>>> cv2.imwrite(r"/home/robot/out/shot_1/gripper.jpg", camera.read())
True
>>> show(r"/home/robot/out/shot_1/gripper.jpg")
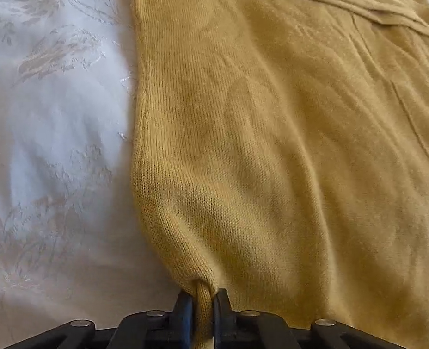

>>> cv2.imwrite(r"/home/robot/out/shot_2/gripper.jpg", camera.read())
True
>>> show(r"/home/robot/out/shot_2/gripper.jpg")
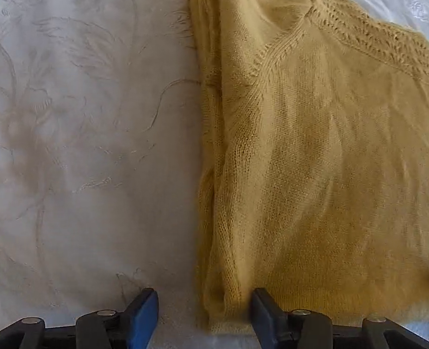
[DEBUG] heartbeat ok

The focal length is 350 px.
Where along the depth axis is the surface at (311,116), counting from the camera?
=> 176 millimetres.
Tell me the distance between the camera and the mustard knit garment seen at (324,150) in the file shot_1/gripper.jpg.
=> 198 millimetres.
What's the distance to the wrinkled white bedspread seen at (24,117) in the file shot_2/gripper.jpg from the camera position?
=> 153 millimetres.
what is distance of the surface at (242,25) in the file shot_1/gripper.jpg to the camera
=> 256 millimetres.
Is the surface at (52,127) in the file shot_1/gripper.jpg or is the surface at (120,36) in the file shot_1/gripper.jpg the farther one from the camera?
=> The surface at (120,36) in the file shot_1/gripper.jpg.
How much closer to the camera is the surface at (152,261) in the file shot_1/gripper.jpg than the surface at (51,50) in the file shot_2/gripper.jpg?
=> 25 millimetres.
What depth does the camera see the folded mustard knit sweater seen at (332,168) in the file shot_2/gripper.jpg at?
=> 172 millimetres.
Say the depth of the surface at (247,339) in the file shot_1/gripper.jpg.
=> 90 millimetres.
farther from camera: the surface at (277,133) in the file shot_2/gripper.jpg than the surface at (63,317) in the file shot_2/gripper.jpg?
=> Yes.
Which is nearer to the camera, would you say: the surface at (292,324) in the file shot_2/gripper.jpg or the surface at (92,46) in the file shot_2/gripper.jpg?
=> The surface at (292,324) in the file shot_2/gripper.jpg.
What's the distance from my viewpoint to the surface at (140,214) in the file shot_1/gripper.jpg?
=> 149 millimetres.
